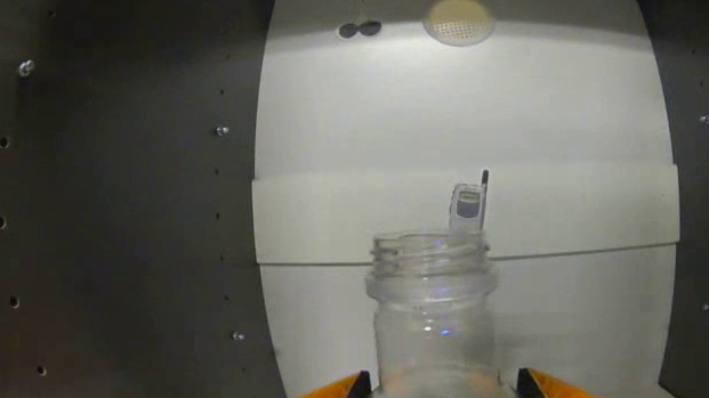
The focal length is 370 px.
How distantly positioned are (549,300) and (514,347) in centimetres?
4.8

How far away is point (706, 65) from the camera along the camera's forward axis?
15.0cm

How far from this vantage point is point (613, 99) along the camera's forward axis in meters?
0.222

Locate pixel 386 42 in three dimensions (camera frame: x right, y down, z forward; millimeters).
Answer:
(18, -141, 268)

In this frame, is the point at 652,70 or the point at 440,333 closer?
the point at 440,333

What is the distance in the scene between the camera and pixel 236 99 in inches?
10.22

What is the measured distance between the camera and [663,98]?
21.2 centimetres

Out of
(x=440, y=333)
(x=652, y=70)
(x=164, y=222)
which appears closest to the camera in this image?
(x=440, y=333)

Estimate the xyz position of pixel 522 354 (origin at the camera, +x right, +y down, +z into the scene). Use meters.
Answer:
(0.118, 0.132, 0.226)

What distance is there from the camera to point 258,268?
278 millimetres

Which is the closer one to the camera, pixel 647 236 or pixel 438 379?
pixel 438 379

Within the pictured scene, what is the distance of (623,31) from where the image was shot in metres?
0.224

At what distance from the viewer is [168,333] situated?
0.170 m

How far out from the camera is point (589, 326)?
0.708 ft

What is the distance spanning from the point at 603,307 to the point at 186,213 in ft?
0.968

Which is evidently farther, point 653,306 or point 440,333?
point 653,306

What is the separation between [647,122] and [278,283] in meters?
0.326

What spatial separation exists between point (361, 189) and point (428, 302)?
0.554ft

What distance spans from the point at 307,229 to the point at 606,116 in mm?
246

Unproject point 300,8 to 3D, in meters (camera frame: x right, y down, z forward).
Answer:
(-0.061, -0.194, 0.292)

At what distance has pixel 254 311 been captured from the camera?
0.262 meters

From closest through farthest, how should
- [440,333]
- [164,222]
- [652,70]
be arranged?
1. [440,333]
2. [164,222]
3. [652,70]

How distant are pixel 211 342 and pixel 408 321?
16.8 cm
